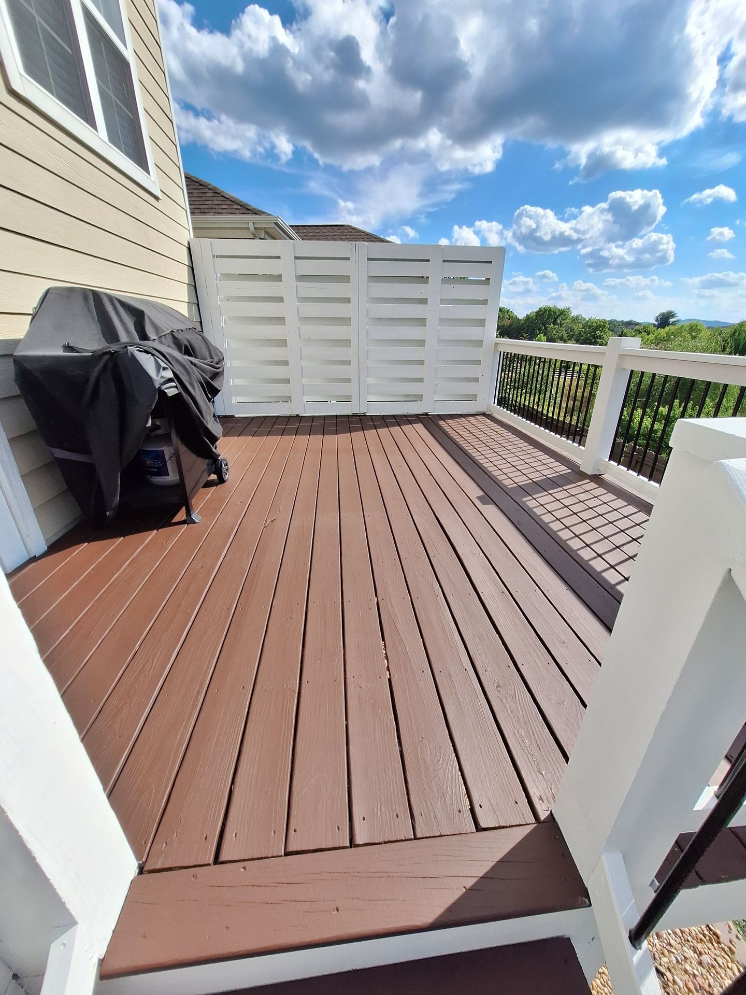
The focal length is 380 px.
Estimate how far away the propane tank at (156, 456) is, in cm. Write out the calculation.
Edges: (153, 420), (166, 486)
Actual size ≈ 35.9 cm
Apparent size = √((166 − 153)² + (486 − 420)²) = 67 px
Depth = focal length × actual size / apparent size = 380 × 35.9 / 67 = 203.6 cm
